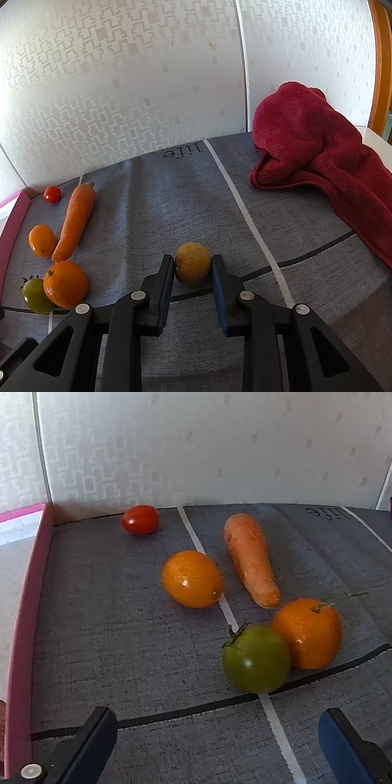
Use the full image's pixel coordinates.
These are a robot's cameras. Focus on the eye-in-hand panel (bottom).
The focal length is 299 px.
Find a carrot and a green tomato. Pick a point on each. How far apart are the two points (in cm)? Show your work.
Carrot: pixel (251, 560), depth ~ 19.2 cm
Green tomato: pixel (255, 659), depth ~ 13.2 cm
Difference in the image plane ~ 5.9 cm
Depth difference = 19.2 - 13.2 = 6.0 cm
Distance = sqrt(difference in the image plane**2 + depth difference**2) = sqrt(5.9**2 + 6.0**2) = 8.4 cm
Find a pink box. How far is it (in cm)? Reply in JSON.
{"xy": [23, 629], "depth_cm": 13.7}
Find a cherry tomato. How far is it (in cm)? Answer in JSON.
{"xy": [140, 519], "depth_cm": 22.5}
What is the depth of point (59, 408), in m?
0.168
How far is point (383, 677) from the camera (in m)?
0.156
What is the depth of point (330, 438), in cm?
25.2
